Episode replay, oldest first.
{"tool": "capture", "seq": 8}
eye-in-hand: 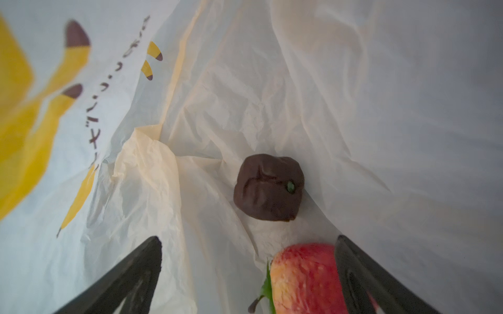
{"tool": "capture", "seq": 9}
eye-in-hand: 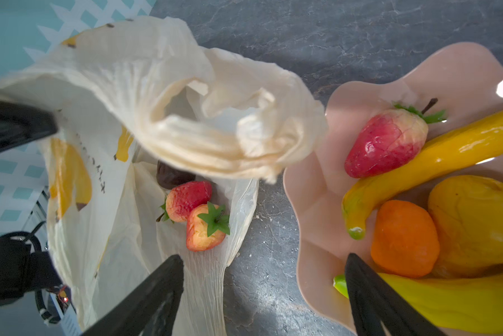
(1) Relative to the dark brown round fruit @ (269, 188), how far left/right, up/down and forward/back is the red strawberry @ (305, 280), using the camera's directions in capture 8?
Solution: 0.8 inches to the right; 2.0 inches down; 1.0 inches back.
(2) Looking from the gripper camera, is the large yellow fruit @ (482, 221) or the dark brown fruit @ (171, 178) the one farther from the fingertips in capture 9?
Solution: The dark brown fruit.
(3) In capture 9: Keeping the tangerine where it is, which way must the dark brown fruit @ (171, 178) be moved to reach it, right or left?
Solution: Right.
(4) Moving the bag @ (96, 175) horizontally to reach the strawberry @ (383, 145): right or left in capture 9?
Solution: Right.
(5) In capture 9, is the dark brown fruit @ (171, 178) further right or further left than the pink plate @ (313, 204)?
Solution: Left.
